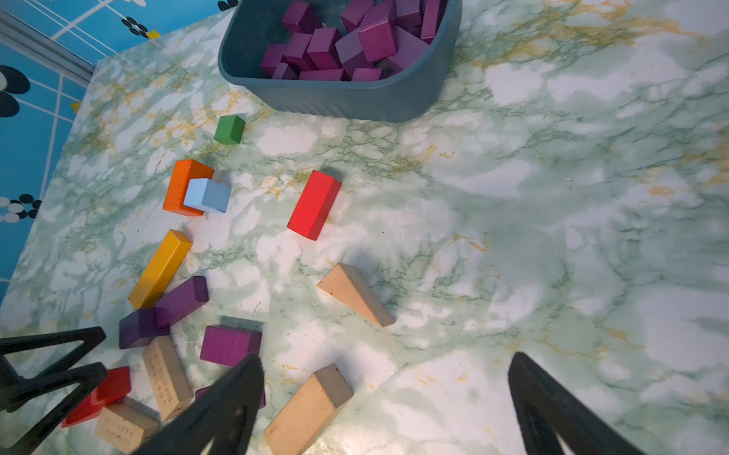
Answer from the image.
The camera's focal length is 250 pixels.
Q1. which object is closer to the fingertips, the purple bar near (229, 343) or the purple brick near (138, 327)? just the name please.
A1. the purple bar

Q2. Which way does the tan block near (312, 408) have to go in the picture to reach the purple brick near (138, 327)? Up or down?
A2. up

Q3. The purple brick near (138, 327) is the target. Which way does the tan block near (312, 408) have to move in the image to reach it, right or left?
A3. left

